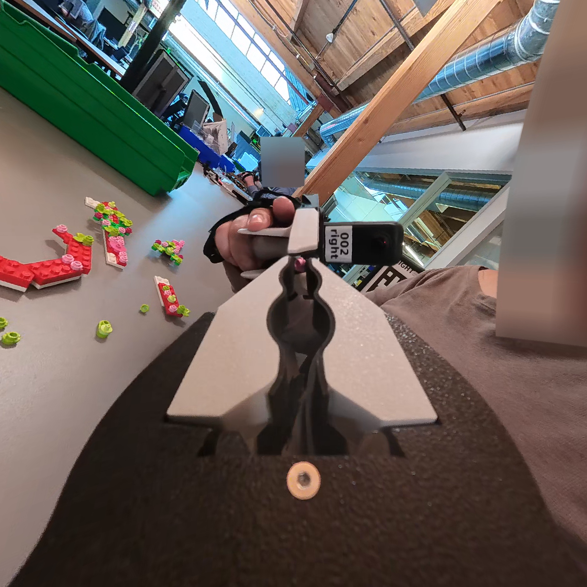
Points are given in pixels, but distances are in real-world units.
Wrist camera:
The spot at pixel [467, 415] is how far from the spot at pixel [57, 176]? Around 45.7 centimeters.
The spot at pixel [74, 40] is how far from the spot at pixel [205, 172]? Around 191.7 centimeters.
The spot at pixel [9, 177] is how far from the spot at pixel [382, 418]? Around 39.2 centimeters.
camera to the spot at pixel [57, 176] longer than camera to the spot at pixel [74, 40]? No.
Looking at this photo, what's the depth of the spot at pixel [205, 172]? Around 151.3 centimeters.
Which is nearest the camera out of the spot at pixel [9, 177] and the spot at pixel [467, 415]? The spot at pixel [467, 415].
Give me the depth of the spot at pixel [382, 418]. Around 6.4 centimeters.
